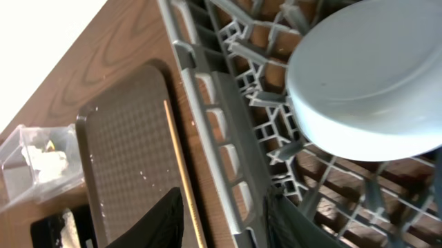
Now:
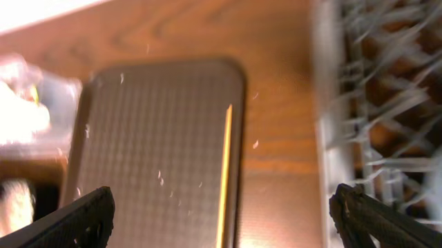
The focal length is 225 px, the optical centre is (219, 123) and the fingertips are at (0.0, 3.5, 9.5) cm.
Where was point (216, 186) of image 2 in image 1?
[177, 167]
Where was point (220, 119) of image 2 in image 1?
[163, 112]
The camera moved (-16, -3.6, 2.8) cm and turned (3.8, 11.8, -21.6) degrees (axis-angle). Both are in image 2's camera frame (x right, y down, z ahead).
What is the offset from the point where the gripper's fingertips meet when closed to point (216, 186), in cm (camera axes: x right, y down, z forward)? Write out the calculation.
Same point in image 1: (177, 167)
Lens distortion: small
Corrected for the turn = (177, 167) rotated by (-3.8, -11.8, 21.6) degrees = (109, 157)
Disparity in x = 109 - 216 = -107 px
Pixels from centre = 109 - 219 = -110 px
Depth = (focal length * move right - pixels from centre * move ahead) / disparity = (225 * (-16) - (-110) * 2.8) / (-107) = (-3600 - (-308)) / (-107) = -3292 / (-107) = 30.8 cm
Right of the camera: about -0.3 cm
Down from the camera: about 8.7 cm
From the fingertips = (right, down, depth) - fingertips = (-0.3, 8.7, 30.8) - (0.0, 3.5, 9.5) = (-0.3, 5.2, 21.3) cm
Would closing now pinch that exact spot? no
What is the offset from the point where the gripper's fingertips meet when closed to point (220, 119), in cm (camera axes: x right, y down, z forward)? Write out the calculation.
Same point in image 1: (163, 112)
Lens distortion: small
Corrected for the turn = (163, 112) rotated by (-3.8, -11.8, 21.6) degrees = (118, 96)
Disparity in x = 118 - 220 = -102 px
Pixels from centre = 118 - 219 = -101 px
Depth = (focal length * move right - pixels from centre * move ahead) / disparity = (225 * (-16) - (-101) * 2.8) / (-102) = (-3600 - (-282.8)) / (-102) = -3317.2 / (-102) = 32.5 cm
Right of the camera = (x - centre x) * depth / focal length = (220 - 219) * 32.5 / 225 = 0.1 cm
Down from the camera = (y - centre y) * depth / focal length = (119 - 123) * 32.5 / 225 = -0.6 cm
From the fingertips = (right, down, depth) - fingertips = (0.1, -0.6, 32.5) - (0.0, 3.5, 9.5) = (0.1, -4.1, 23.0) cm
Would closing now pinch that exact spot? no
